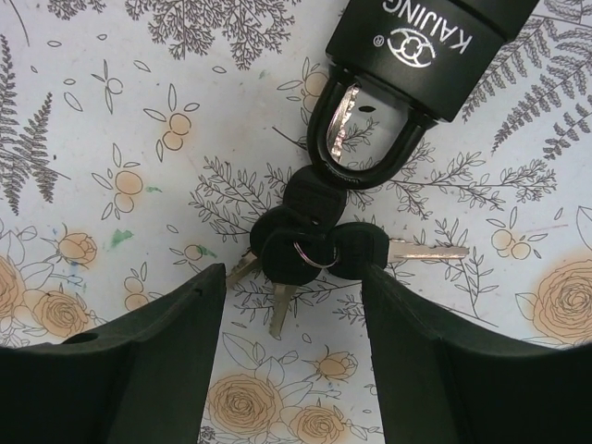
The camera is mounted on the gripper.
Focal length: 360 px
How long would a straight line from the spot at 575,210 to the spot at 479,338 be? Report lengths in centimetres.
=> About 11.8cm
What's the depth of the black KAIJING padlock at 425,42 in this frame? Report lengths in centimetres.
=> About 11.8cm
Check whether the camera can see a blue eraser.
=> Nope
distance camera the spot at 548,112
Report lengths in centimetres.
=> About 14.5cm
